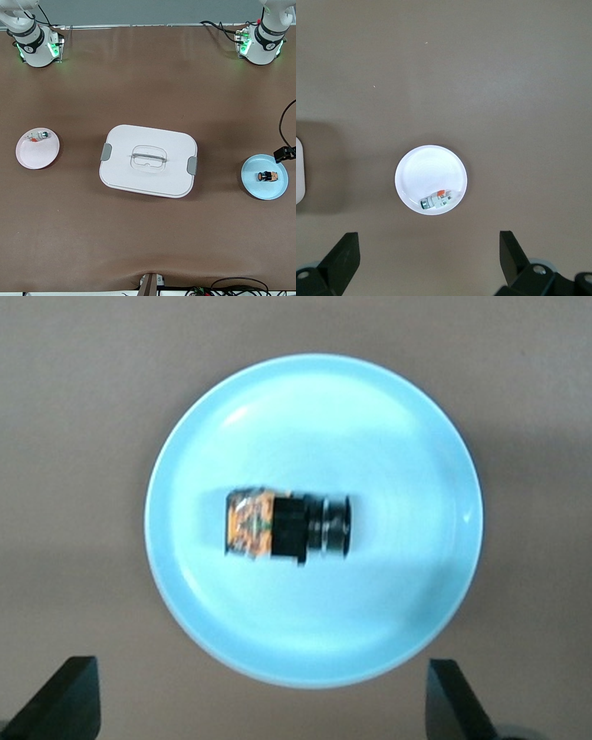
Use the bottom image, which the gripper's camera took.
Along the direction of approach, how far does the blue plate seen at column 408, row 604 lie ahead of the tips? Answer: Roughly 15.7 centimetres.
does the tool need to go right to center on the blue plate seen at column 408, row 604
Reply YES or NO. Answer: YES.
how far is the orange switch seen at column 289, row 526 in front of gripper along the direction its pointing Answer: Roughly 13.3 centimetres.
